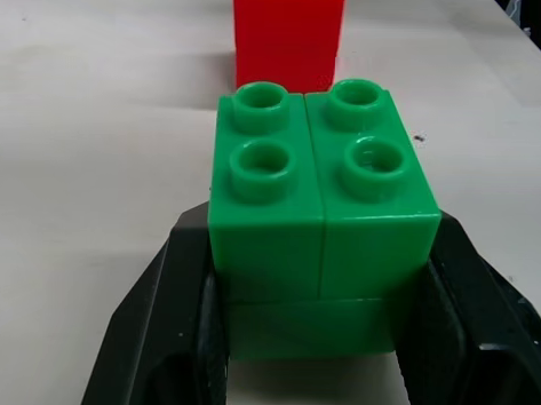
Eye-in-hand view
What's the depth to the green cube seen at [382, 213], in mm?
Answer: approximately 64 millimetres
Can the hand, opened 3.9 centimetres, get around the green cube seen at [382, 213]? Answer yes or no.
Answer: yes
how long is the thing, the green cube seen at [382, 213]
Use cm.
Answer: approximately 3.8 centimetres
